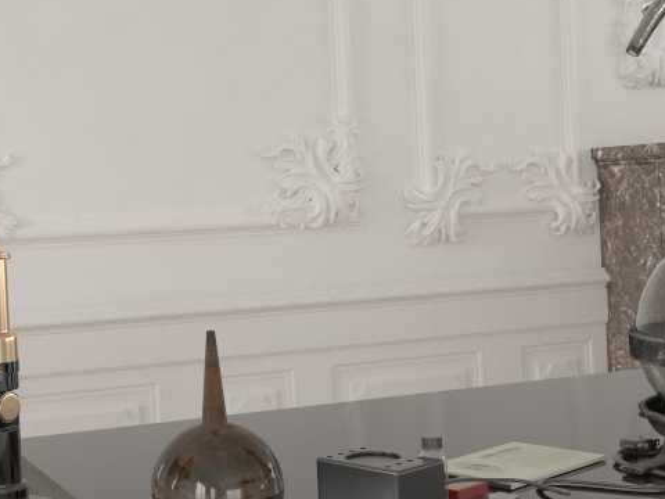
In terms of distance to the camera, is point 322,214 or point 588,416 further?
point 322,214

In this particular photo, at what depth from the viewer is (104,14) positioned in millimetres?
3645

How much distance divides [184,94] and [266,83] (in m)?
0.28

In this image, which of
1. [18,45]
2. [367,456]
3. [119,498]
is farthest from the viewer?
[18,45]

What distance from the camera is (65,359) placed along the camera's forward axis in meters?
3.59

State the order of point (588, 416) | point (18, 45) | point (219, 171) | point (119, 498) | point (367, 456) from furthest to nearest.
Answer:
point (219, 171), point (18, 45), point (588, 416), point (119, 498), point (367, 456)

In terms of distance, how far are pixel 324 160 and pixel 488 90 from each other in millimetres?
691

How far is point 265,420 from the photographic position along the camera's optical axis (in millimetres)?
1326

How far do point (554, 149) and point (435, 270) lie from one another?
0.64 meters

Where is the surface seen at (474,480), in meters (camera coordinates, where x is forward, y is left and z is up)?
(0.93, -0.10, -0.17)

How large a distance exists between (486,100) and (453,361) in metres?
0.90

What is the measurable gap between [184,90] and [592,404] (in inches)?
102

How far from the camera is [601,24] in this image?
4.50 meters

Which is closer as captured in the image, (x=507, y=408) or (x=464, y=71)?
(x=507, y=408)

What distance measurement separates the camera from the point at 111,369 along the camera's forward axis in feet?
12.0

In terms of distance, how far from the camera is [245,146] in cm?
387

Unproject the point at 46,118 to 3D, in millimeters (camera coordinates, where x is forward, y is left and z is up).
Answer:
(3569, 849, 390)

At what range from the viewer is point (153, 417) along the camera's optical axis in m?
3.74

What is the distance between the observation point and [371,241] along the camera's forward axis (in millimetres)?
4088

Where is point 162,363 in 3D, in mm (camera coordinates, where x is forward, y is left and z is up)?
(3739, 520, -351)

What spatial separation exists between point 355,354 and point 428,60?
1008mm

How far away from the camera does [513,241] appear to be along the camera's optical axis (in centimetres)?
434

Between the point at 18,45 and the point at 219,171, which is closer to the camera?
the point at 18,45
